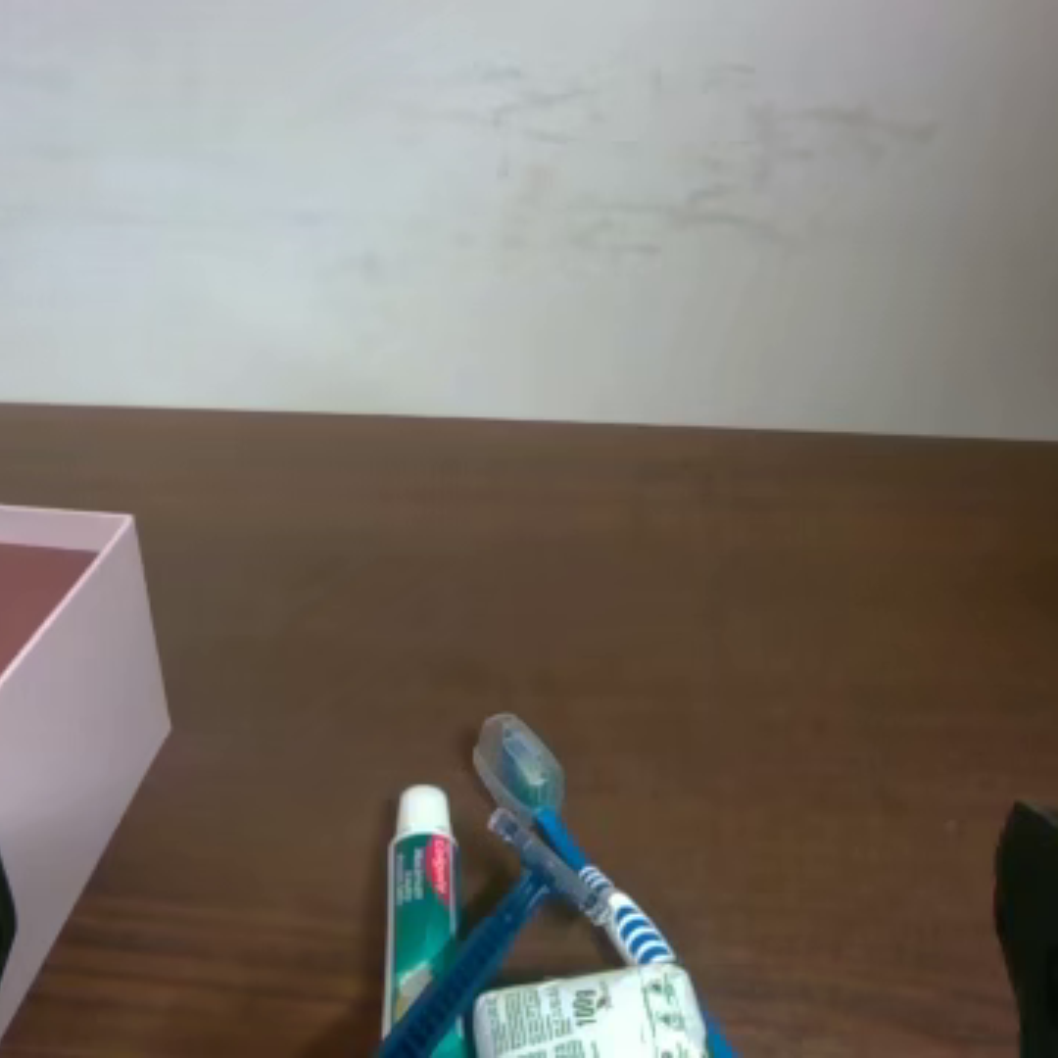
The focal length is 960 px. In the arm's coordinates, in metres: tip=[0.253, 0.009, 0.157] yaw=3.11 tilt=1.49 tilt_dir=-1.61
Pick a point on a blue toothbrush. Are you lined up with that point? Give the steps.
Blue toothbrush: at (515, 765)
Going straight down, the gripper lands: below the image
Gap right in the image ≈ 0.021 m
Gap up in the image ≈ 0.175 m
Image right, in the arm's axes = (cos(yaw), sin(yaw)) = (cos(3.11), sin(3.11)) = (-1.000, 0.032)
Image up, in the arm's axes = (-sin(yaw), cos(yaw)) = (-0.032, -1.000)
Move = gap right × image right + gap up × image up = 0.021 × (-1.000, 0.032) + 0.175 × (-0.032, -1.000) = (-0.027, -0.174) m
Goal = tip + move = (0.253, 0.009) + (-0.027, -0.174) = (0.226, -0.165) m
Length of the move = √((-0.027)² + (-0.174)²) = 0.176 m
Lined up (within 0.02 m)? 0.176 ≥ 0.02, so no
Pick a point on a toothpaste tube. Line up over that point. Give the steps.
Toothpaste tube: at (424, 853)
Going straight down, the gripper lands: below the image
Gap right in the image ≈ -0.008 m
Gap up in the image ≈ 0.132 m
Image right, in the arm's axes = (cos(yaw), sin(yaw)) = (cos(3.11), sin(3.11)) = (-1.000, 0.032)
Image up, in the arm's axes = (-sin(yaw), cos(yaw)) = (-0.032, -1.000)
Move = gap right × image right + gap up × image up = -0.008 × (-1.000, 0.032) + 0.132 × (-0.032, -1.000) = (0.004, -0.132) m
Goal = tip + move = (0.253, 0.009) + (0.004, -0.132) = (0.257, -0.123) m
Length of the move = √(0.004² + (-0.132)²) = 0.132 m
Already lined up (within 0.02 m)? 0.132 ≥ 0.02, so no
